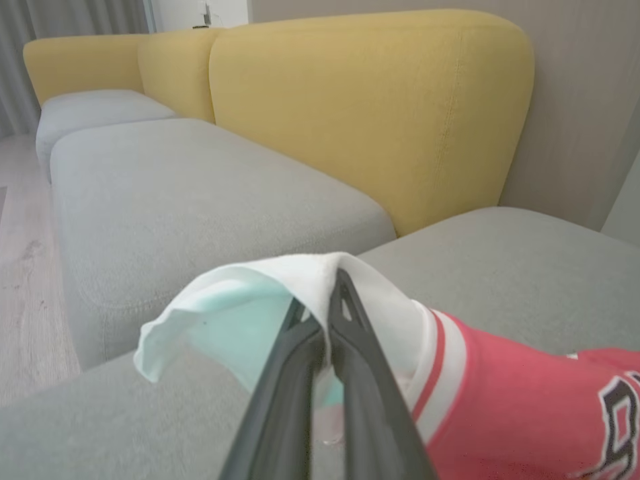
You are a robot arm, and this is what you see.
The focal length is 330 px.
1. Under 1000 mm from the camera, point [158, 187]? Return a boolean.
true
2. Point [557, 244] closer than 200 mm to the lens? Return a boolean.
false
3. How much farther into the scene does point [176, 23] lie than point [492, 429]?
2195 mm farther.
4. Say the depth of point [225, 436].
It's 220 mm away.
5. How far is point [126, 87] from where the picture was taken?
It's 2250 mm away.
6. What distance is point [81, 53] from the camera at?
It's 2105 mm away.
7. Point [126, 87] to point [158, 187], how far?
That's roughly 2094 mm.
